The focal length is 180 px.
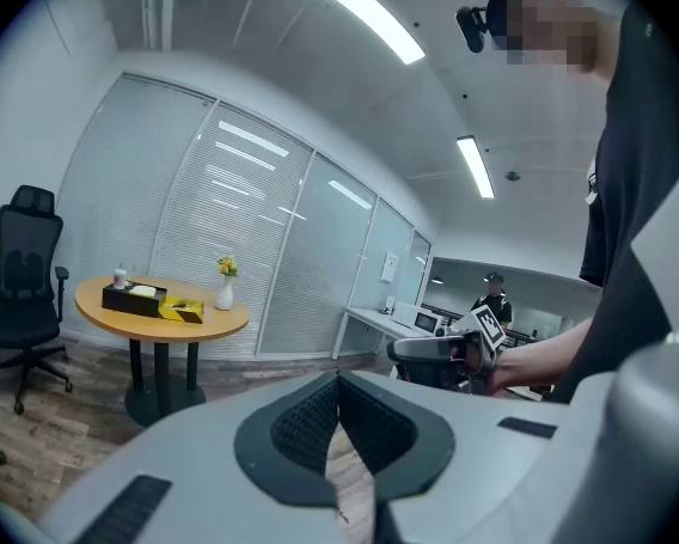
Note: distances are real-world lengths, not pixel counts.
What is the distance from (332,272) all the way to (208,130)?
6.309 ft

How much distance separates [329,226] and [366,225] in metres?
0.594

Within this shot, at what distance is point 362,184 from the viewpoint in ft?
7.322

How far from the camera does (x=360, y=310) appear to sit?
2421 mm

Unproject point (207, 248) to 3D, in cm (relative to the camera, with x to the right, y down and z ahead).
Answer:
(-112.0, -21.1, 131.4)

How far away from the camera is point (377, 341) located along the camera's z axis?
2.828 meters

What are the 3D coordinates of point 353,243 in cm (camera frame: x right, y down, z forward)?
(17.6, -36.5, 226.6)

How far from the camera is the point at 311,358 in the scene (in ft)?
6.975

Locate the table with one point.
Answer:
[160, 328]

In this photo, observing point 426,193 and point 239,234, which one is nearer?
point 239,234

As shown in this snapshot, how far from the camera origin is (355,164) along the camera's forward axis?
2111mm

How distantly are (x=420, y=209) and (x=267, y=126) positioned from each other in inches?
110.16

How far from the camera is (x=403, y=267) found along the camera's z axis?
9.940ft

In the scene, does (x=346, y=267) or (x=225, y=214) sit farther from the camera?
(x=346, y=267)

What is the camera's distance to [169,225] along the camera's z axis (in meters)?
1.090

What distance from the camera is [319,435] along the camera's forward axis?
0.253ft

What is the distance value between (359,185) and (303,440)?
2.465 meters
